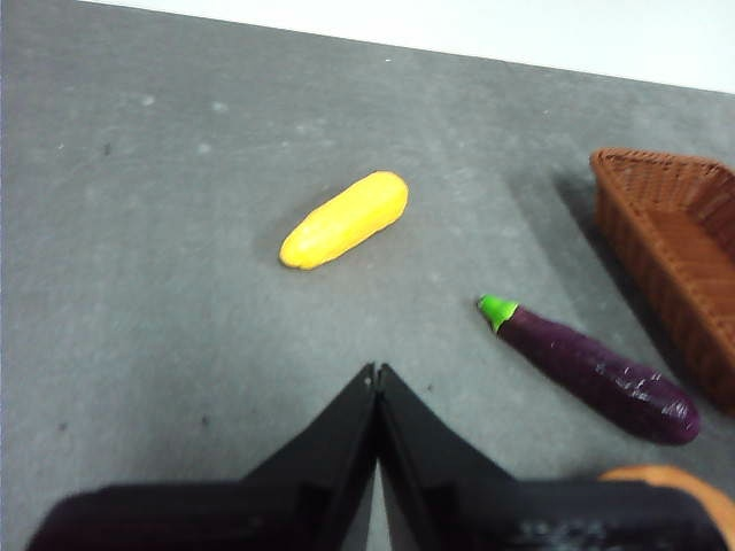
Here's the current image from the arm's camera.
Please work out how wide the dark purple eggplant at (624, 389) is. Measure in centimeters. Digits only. 4.0
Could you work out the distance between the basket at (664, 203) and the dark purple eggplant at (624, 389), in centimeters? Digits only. 28.7
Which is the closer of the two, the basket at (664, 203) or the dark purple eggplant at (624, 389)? dark purple eggplant
